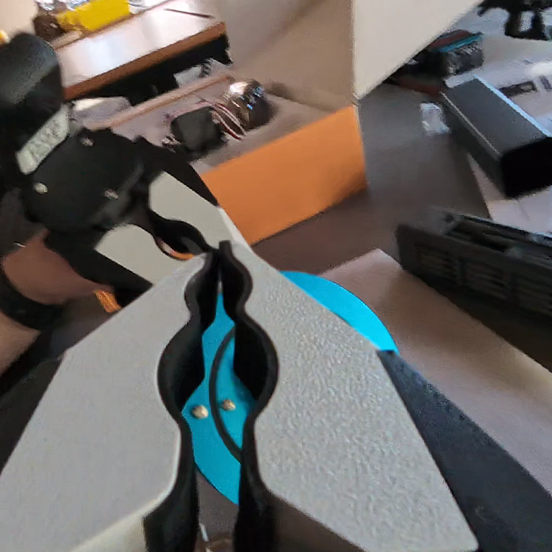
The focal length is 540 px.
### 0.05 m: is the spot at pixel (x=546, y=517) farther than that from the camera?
yes

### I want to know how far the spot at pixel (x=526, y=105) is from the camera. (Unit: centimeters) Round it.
~59 cm

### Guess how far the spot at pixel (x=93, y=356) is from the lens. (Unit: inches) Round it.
~4 in

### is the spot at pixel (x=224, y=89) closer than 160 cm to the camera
yes

